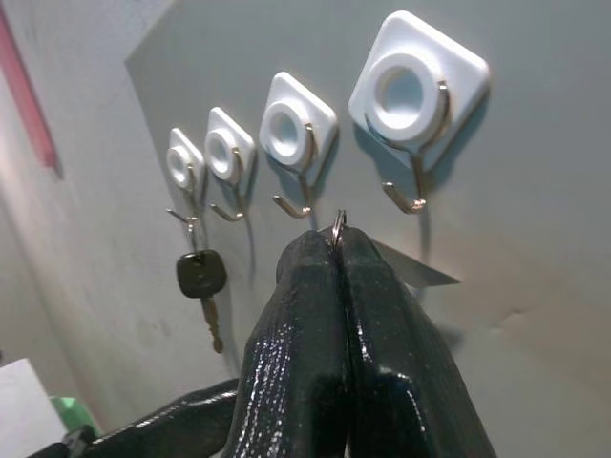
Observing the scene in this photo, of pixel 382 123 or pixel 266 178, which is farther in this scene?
pixel 266 178

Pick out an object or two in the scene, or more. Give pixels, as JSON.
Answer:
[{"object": "split ring", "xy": [339, 224]}]

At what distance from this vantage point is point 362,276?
7.2cm

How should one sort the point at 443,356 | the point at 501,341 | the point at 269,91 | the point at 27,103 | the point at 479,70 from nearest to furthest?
the point at 443,356 < the point at 479,70 < the point at 501,341 < the point at 269,91 < the point at 27,103

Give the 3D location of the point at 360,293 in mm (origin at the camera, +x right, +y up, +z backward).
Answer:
(10, -12, -68)

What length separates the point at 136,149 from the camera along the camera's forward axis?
0.408 meters

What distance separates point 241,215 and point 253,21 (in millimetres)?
124

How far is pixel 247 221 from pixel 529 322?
0.183m

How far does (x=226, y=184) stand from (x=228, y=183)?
1.0 centimetres

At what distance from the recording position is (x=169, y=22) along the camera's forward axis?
0.278m

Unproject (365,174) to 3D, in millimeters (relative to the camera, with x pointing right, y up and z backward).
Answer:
(27, 23, -174)

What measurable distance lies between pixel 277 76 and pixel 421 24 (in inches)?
3.20

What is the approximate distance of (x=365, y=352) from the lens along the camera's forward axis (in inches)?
2.34

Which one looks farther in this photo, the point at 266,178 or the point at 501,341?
the point at 266,178

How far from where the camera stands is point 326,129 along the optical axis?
177 mm

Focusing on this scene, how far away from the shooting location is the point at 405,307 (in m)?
0.066

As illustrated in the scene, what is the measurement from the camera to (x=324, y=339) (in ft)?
0.197

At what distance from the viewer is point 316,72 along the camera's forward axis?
17.7cm
